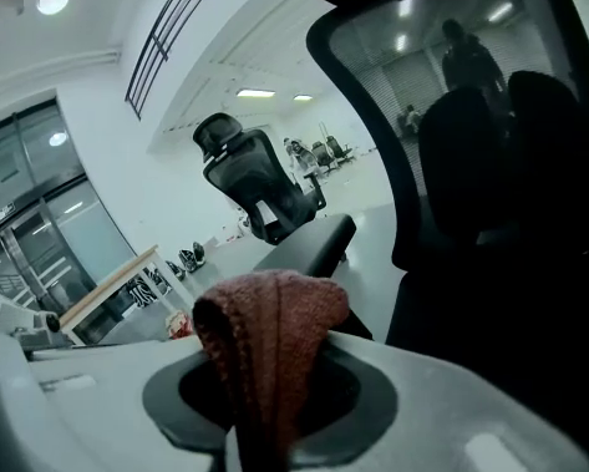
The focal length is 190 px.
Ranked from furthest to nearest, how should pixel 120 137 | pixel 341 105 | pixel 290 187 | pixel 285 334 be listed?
pixel 341 105, pixel 120 137, pixel 290 187, pixel 285 334

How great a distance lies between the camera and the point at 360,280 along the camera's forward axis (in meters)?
1.026

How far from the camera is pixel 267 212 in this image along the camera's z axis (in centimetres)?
111.3

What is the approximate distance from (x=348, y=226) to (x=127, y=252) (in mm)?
3644

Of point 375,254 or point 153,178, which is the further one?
point 153,178

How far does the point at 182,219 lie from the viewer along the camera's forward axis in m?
3.120

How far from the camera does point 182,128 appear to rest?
127.87 inches

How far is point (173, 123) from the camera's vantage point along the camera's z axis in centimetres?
263.3

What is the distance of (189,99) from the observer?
86.97 inches

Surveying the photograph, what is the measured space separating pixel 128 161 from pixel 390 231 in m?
3.908

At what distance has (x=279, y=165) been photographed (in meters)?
0.990

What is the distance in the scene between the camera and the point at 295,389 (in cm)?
7.9

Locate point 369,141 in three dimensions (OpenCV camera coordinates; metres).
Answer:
(2.301, -2.846, 5.206)

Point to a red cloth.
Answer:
[265, 311]

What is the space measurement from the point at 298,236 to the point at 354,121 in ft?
20.699

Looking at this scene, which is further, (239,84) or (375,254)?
(239,84)

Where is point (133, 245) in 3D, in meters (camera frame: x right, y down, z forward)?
(-2.587, 0.170, 2.424)

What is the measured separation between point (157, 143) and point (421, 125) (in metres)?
4.013
